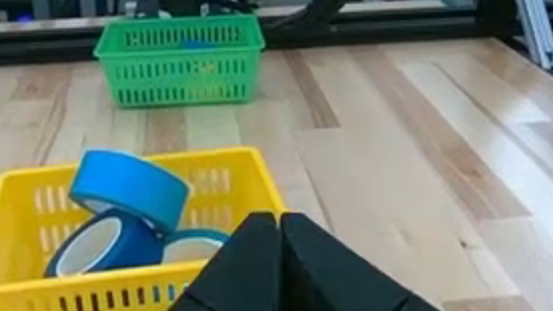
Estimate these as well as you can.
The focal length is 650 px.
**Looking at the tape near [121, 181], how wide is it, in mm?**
Probably around 26 millimetres.

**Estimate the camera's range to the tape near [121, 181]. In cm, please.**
Somewhere near 32.7 centimetres.

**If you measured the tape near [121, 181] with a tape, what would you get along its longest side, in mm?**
58 millimetres, roughly.

